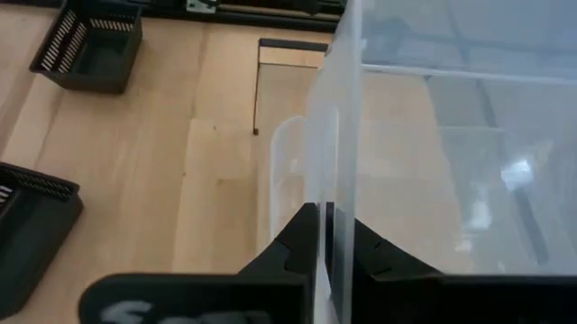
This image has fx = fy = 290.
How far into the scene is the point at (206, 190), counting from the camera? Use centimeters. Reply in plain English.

The picture puts the point at (206, 190) at a depth of 40.6 centimeters.

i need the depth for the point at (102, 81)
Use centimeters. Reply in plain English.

The depth of the point at (102, 81) is 41.0 centimeters.

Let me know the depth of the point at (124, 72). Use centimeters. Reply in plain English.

The picture puts the point at (124, 72) at a depth of 43.5 centimeters.

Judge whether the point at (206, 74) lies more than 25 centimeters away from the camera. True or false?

true

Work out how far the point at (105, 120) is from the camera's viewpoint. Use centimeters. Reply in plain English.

The picture puts the point at (105, 120) at a depth of 42.6 centimeters.

